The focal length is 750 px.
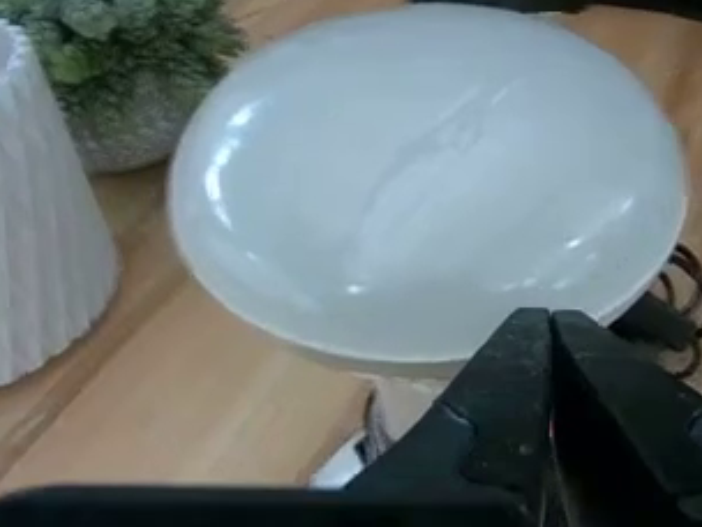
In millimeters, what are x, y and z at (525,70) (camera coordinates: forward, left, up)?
(148, -36, 39)

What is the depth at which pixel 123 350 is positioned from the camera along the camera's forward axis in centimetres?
34.4

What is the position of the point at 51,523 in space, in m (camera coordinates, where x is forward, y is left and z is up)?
(0.037, 0.014, -0.012)

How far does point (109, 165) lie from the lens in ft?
1.40

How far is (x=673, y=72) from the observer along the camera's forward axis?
1.519 feet

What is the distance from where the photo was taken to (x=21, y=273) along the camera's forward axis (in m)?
0.31

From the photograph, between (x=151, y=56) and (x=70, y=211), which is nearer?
(x=70, y=211)

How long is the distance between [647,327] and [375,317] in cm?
20.0

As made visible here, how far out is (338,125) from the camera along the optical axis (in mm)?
144

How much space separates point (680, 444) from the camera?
0.205 feet

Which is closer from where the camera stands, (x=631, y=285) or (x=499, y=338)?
(x=499, y=338)

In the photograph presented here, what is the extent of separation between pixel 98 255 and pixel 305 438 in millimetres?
128

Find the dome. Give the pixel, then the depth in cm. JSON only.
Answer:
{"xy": [430, 183], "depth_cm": 13.3}

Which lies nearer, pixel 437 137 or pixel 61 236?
pixel 437 137

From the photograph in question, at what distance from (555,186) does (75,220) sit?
0.25 meters

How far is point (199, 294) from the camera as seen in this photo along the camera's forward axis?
0.36m

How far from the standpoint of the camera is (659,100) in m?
0.44
